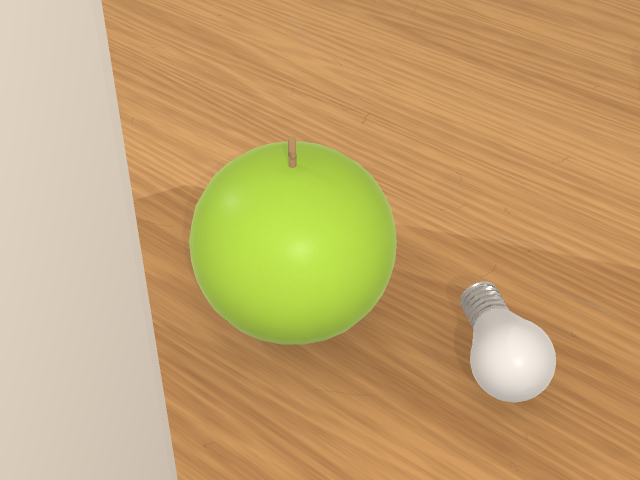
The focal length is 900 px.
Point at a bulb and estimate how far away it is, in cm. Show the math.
Position in the image: (506, 347)
Edge pixels: (472, 372), (524, 320)
Span in the image = sqrt((524 - 472)^2 + (372 - 320)^2) = 74 px
Actual span: about 2.3 cm
Depth = focal length * actual span / span in the image = 900 * 2.3 / 74 = 28.0 cm
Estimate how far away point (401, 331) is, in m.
0.317
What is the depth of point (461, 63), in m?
0.460
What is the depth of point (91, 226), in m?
0.152
